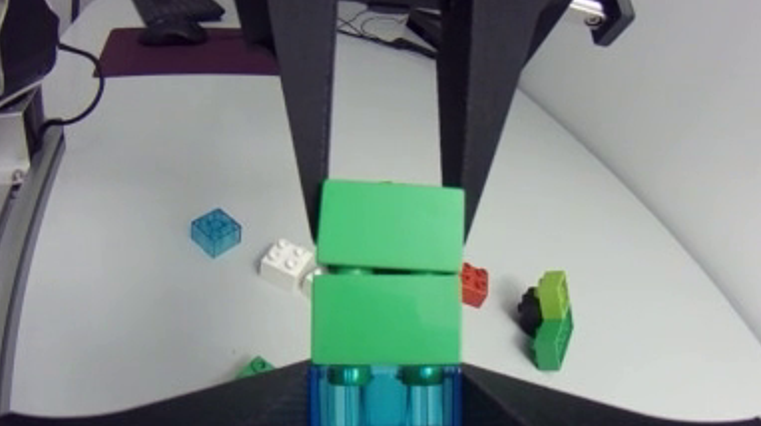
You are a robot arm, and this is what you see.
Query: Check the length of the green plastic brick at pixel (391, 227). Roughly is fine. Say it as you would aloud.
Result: three centimetres
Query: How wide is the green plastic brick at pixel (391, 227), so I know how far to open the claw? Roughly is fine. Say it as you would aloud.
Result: two centimetres
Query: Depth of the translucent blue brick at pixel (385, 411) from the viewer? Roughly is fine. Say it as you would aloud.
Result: nine centimetres
